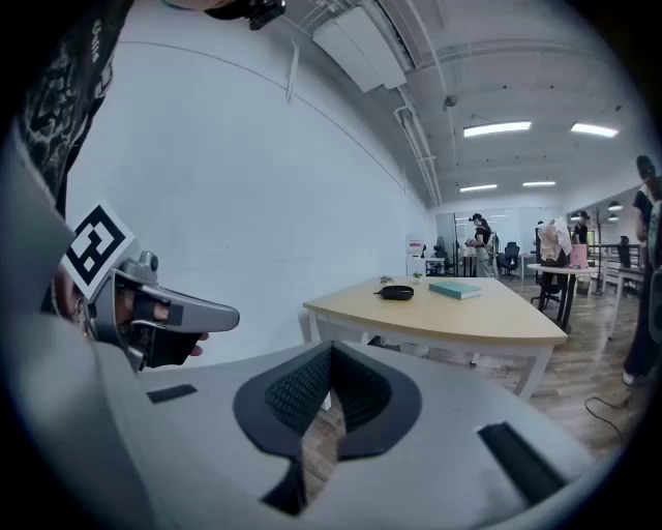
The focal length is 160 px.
what is distance of the spot at (434, 238) to the camera
Use feet.
15.1
How far back from the lens is the spot at (434, 324) in feet?
1.4
For this image, determine the depth of the spot at (419, 352). Use feet.
4.1
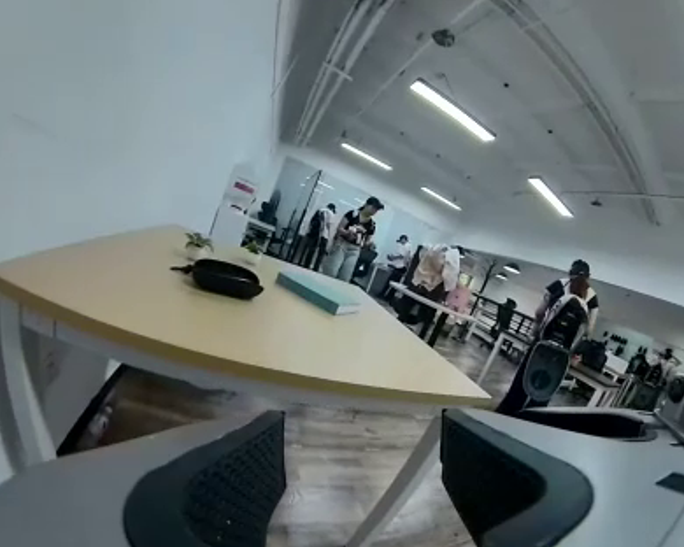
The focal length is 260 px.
what is distance of the spot at (497, 158) to the camera
Use feet.
14.3
How far back from the lens is the spot at (416, 383) in feet?
1.7
For this image, determine the depth of the spot at (505, 256). Use feet.
15.7
